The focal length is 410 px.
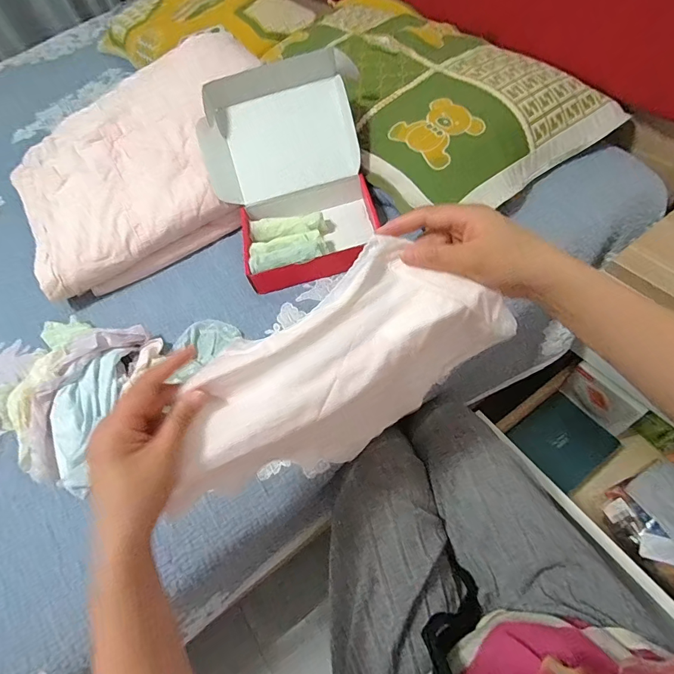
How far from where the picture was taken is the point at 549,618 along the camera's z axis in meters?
0.385

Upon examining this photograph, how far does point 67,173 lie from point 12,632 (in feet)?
1.984

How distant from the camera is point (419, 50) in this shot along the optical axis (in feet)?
2.243

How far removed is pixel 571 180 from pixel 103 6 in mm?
1633

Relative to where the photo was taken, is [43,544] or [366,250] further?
[43,544]

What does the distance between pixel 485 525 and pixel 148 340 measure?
49.3cm

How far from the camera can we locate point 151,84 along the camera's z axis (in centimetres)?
71.8

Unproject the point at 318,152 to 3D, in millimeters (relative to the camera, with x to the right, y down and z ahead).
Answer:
(-30, -302, 667)

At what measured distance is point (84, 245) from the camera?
1.943 ft

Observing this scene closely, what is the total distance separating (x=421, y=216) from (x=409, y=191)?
299mm

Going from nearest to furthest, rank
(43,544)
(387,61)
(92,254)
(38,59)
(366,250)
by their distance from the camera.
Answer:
(366,250), (43,544), (92,254), (387,61), (38,59)

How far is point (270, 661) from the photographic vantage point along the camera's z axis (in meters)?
0.766

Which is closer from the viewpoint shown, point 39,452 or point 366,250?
point 366,250

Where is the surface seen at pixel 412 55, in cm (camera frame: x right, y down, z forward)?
(12.4, -46.3, 66.8)

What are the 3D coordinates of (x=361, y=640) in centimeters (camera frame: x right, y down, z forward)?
(2.6, 32.1, 43.0)

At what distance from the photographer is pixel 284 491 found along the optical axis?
0.483 m

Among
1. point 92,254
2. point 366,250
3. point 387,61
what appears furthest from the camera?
point 387,61

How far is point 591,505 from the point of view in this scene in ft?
2.399

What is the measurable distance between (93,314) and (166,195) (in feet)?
0.696

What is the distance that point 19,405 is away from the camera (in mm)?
473

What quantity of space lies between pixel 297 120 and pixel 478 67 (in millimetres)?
296

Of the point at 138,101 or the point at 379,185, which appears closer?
the point at 379,185

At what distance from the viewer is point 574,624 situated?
38.6 cm
